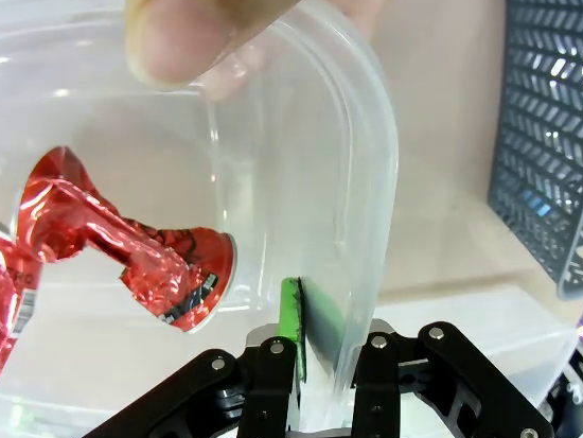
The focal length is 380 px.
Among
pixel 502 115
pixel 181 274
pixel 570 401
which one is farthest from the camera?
pixel 570 401

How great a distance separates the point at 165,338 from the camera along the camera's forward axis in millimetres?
360

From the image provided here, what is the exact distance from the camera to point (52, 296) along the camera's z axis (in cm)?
31.9

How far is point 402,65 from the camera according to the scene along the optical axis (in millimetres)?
262

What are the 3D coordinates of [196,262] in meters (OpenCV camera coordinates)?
(-0.040, 0.018, 0.160)

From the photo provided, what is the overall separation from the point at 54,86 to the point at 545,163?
1.198 feet

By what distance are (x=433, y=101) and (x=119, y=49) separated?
23.6cm

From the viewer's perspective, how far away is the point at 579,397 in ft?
3.933

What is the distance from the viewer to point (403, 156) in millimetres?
298

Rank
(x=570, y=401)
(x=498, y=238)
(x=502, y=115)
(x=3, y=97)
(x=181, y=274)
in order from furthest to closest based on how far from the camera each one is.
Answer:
(x=570, y=401)
(x=498, y=238)
(x=502, y=115)
(x=3, y=97)
(x=181, y=274)

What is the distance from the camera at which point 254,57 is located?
245 millimetres

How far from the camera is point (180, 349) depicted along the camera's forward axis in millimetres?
369

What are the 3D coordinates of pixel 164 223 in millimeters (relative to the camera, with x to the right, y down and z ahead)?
(-99, 3, 292)

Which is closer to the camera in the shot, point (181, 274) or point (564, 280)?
point (181, 274)

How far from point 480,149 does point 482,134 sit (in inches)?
0.54

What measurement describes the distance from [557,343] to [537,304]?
5.1 centimetres

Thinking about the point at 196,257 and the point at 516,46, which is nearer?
the point at 196,257

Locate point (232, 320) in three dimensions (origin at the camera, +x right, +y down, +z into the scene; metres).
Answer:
(-0.053, 0.092, 0.339)

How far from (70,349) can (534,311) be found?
1.641 feet

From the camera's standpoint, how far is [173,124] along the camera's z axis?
0.834 ft

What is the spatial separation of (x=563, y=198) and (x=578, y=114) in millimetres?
60

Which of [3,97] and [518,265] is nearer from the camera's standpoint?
[3,97]

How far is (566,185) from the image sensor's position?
215mm
